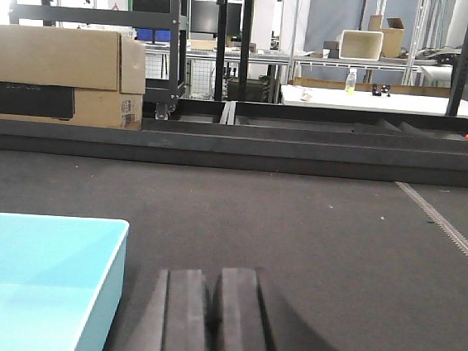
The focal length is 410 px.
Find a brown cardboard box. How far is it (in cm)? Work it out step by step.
Position in the image: (96, 66)
Edges: (40, 121), (46, 27)
Span in the image = √((46 − 40)² + (121 − 27)²) = 94 px
Actual span ≈ 21.9 cm
Depth = focal length × actual span / span in the image = 410 × 21.9 / 94 = 95.5 cm
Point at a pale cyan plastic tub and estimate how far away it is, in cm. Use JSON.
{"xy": [33, 281], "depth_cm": 53.1}
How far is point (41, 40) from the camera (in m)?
0.943
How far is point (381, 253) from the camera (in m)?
0.662
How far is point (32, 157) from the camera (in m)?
0.983
